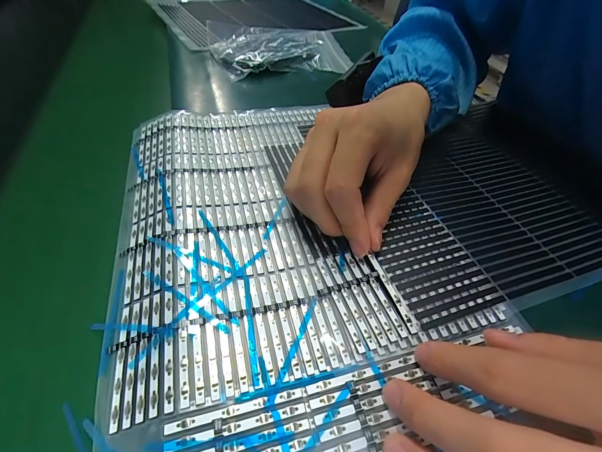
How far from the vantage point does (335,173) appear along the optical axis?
17.7cm

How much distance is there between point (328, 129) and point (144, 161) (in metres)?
0.16

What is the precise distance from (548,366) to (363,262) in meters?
0.10

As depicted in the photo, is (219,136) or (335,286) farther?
(219,136)

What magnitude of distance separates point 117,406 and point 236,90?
1.054ft

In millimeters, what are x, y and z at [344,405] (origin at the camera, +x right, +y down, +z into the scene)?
(20, 84, 143)

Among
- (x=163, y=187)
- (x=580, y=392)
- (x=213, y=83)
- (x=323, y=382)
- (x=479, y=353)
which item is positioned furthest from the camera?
(x=213, y=83)

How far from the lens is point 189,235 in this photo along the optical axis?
0.20 meters

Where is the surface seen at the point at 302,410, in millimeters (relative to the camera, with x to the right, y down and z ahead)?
(1, 85, 141)

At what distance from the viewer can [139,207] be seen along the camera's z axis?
0.22m

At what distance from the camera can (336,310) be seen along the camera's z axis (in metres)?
0.17

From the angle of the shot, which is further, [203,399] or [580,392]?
[203,399]

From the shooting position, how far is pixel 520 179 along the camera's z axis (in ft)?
1.04

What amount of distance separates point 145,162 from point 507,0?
358 mm

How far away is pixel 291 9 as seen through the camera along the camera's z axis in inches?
24.95

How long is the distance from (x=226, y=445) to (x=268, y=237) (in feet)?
0.38

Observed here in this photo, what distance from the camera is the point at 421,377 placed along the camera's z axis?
15.4cm

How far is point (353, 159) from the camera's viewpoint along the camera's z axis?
0.17 m

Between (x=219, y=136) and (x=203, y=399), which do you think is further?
(x=219, y=136)

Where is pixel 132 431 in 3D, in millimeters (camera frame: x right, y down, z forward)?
(-73, 89, 131)

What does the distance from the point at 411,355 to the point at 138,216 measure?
0.643 ft

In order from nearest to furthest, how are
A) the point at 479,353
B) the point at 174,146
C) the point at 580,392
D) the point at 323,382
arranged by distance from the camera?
1. the point at 580,392
2. the point at 479,353
3. the point at 323,382
4. the point at 174,146

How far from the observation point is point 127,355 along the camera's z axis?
6.02 inches
